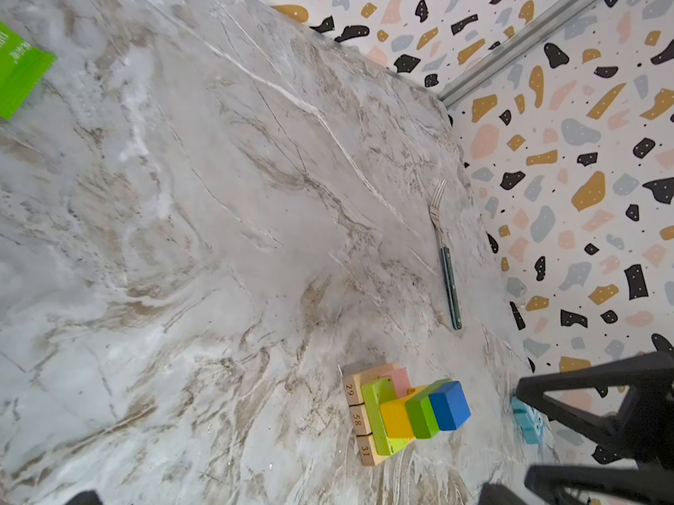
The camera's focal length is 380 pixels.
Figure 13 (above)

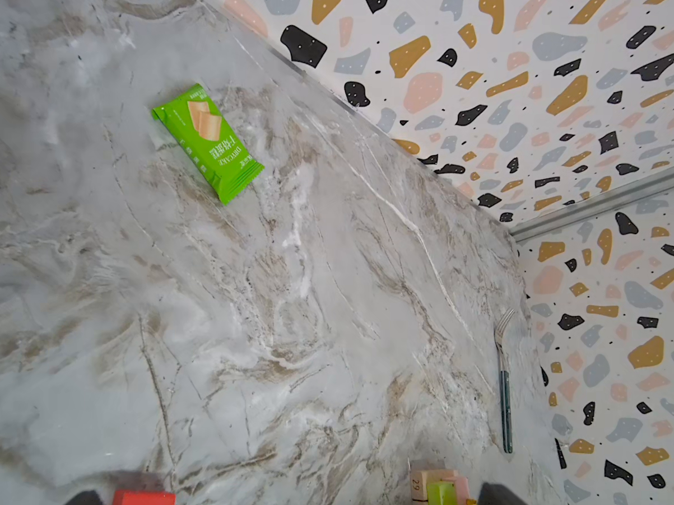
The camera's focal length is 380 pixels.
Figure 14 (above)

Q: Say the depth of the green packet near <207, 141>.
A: around 29.7 cm
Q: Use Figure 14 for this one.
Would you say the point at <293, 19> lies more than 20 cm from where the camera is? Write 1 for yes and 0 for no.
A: 1
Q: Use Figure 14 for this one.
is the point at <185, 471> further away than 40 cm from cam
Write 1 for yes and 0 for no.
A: 0
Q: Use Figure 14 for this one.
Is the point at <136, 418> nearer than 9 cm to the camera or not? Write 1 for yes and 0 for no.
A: 0
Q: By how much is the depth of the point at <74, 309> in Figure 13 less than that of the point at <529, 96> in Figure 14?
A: 37.2 cm
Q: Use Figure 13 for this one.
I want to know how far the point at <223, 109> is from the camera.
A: around 35.9 cm
